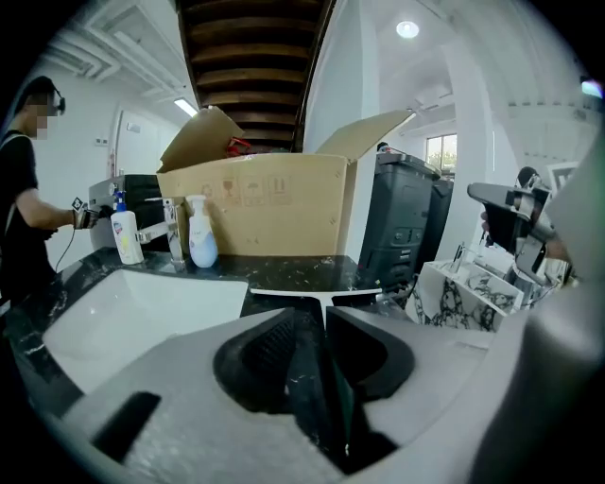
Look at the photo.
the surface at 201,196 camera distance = 28 cm
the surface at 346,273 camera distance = 35 cm
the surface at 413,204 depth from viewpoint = 77 cm
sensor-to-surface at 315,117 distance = 129 cm
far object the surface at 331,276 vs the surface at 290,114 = the surface at 290,114
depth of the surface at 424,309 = 52 cm
